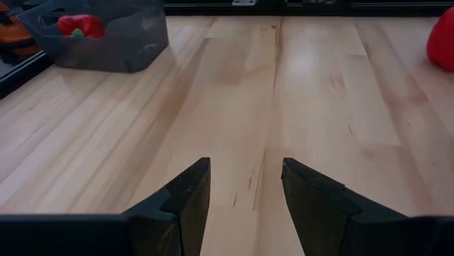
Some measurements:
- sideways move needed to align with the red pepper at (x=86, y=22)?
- Left by 23.8 cm
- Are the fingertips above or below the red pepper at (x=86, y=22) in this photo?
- Below
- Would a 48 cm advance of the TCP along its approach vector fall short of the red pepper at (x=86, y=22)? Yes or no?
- No
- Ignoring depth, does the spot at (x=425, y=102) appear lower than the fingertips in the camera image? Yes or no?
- No
